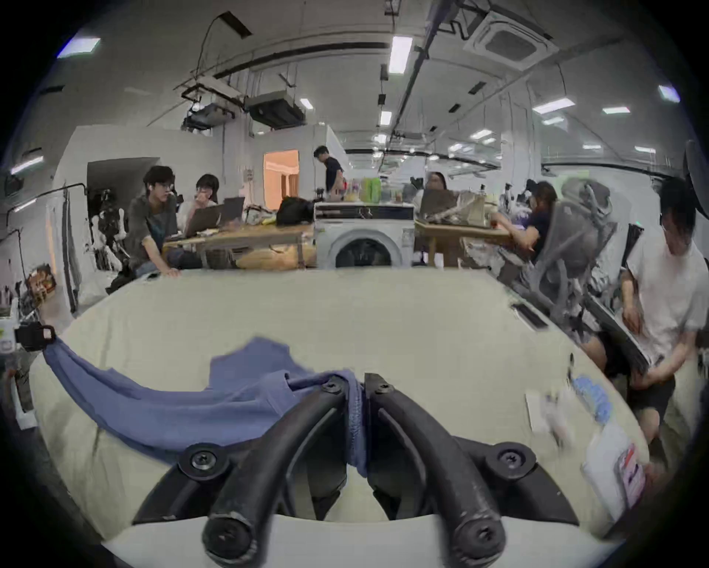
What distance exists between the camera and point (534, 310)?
0.546 m

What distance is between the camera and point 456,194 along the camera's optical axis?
1.230m

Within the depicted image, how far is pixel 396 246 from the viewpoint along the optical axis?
4.006ft

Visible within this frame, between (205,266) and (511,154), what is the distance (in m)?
7.113

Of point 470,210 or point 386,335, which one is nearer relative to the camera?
point 386,335

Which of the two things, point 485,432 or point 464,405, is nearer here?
point 485,432

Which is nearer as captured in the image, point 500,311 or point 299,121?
point 500,311

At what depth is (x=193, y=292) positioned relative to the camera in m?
0.697

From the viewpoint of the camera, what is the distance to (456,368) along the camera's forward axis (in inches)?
14.63

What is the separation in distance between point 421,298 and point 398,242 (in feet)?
2.022

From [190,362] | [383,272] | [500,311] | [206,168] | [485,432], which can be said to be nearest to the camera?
[485,432]

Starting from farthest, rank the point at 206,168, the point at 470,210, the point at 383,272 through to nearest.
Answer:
the point at 206,168
the point at 470,210
the point at 383,272

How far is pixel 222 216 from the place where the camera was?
122.5 cm

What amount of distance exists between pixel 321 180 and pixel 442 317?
5.941 metres

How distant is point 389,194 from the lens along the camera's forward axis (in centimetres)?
117.1

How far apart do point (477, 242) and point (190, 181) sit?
19.486ft

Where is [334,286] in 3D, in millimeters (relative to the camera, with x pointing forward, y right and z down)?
(777, -73, 6)

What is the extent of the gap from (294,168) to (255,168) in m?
1.222

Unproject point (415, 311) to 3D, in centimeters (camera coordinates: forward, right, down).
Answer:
(59.2, 17.8, 7.9)

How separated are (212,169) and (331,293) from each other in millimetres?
6185

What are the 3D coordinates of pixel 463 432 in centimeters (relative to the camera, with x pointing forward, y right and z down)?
(23.9, 16.7, 22.6)

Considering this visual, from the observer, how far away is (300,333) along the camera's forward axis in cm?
49.3

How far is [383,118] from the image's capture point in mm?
5192
